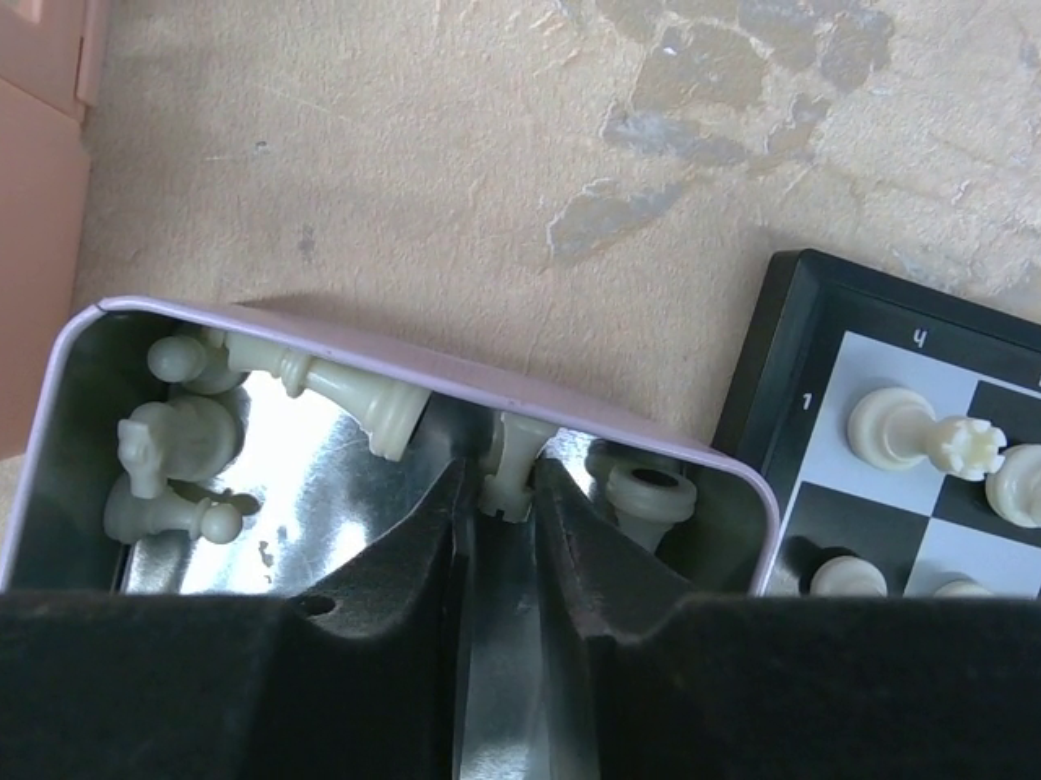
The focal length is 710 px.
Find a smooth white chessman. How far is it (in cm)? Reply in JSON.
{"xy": [898, 437], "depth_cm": 14.1}
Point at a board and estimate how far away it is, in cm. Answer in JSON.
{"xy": [856, 332], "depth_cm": 14.7}
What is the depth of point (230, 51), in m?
0.145
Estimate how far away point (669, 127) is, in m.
0.155
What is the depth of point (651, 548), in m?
0.149
